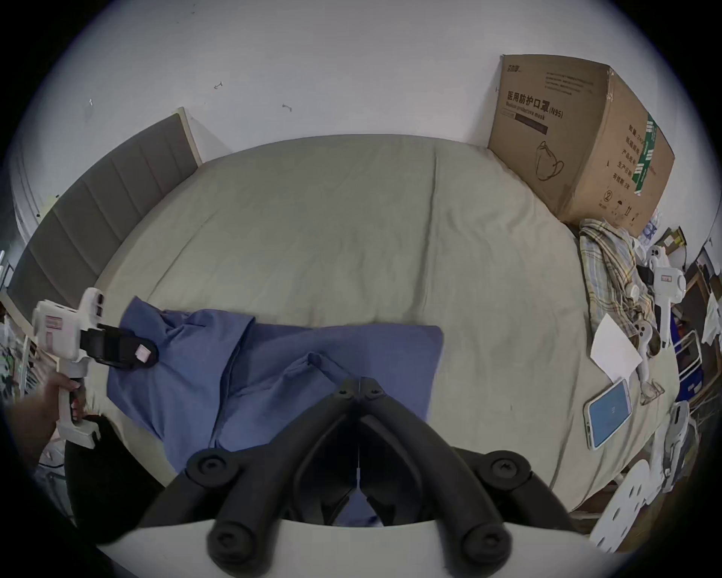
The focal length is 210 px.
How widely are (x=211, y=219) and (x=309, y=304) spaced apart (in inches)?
14.74

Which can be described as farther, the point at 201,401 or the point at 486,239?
the point at 486,239

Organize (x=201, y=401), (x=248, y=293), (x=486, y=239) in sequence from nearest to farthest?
1. (x=201, y=401)
2. (x=248, y=293)
3. (x=486, y=239)

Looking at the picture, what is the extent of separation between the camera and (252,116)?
69.1 centimetres

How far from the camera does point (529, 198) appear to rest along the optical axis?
1.457ft

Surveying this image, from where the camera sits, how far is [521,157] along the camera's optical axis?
51.9 centimetres

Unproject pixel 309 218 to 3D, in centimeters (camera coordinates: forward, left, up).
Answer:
(37.1, 9.5, 13.0)

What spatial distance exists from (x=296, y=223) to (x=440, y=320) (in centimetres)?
28.9

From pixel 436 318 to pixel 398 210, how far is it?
225 mm

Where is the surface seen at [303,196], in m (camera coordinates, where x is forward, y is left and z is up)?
(0.422, 0.125, 0.199)

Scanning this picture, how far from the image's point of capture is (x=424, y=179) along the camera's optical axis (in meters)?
0.46

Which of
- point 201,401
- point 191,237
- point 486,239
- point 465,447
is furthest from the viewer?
point 191,237

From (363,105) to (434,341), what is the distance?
37.16 inches

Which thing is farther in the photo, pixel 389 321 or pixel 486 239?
pixel 486 239

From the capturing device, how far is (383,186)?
439 millimetres

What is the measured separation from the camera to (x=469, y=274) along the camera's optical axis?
0.924 feet

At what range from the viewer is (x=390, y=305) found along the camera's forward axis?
25.7cm

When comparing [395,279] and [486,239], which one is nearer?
[395,279]

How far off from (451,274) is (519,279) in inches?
4.80

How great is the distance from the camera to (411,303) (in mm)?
257

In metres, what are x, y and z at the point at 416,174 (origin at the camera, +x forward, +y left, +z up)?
(0.482, -0.141, 0.294)

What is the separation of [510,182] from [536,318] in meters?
0.50

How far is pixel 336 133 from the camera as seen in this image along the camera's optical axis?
0.78 meters
